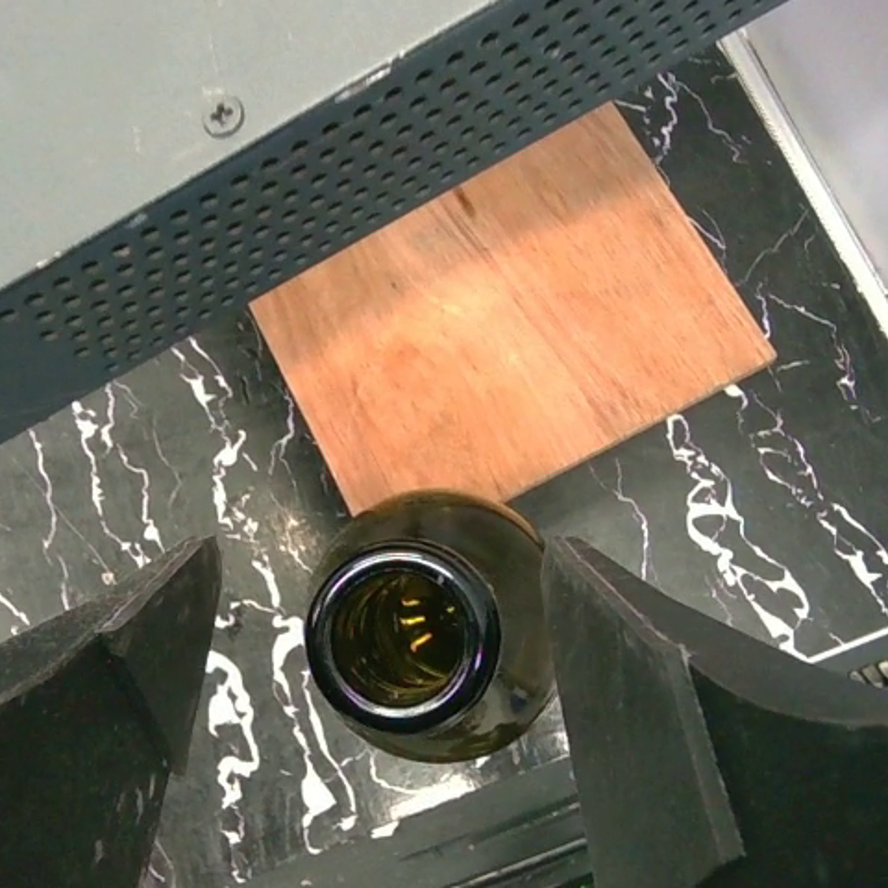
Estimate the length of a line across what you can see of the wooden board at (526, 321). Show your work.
Actual span ~ 22.1 cm
Opposite edges: (315, 438), (694, 230)
Apparent span = sqrt((694 - 315)**2 + (438 - 230)**2) = 432 px
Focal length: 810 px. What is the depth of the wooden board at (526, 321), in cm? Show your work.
Distance from the camera = focal length * actual span / apparent span = 810 * 22.1 / 432 = 41.4 cm
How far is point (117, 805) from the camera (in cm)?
9.5
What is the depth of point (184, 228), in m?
0.118
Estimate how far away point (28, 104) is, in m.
0.115
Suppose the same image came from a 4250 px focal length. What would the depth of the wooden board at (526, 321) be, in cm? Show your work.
Distance from the camera = focal length * actual span / apparent span = 4250 * 22.1 / 432 = 217.4 cm
